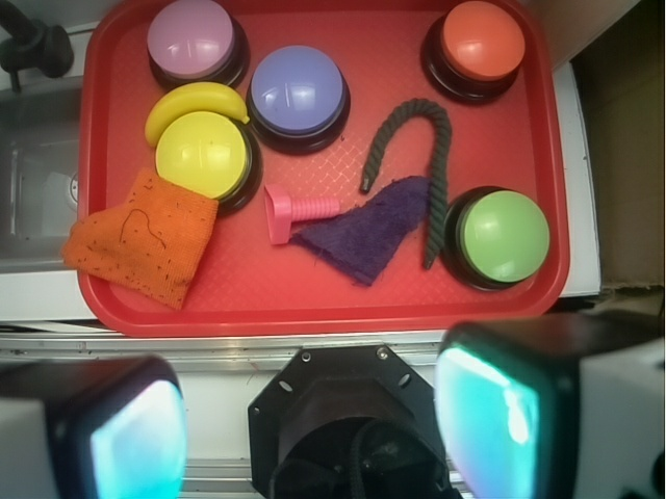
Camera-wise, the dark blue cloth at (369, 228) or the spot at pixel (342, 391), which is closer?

spot at pixel (342, 391)

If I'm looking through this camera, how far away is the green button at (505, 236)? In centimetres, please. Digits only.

25.7

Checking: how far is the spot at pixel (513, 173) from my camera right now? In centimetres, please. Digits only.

29.7

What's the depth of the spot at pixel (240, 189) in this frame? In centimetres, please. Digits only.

27.2

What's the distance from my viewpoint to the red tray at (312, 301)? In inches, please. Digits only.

11.3

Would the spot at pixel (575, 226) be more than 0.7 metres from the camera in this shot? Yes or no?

No

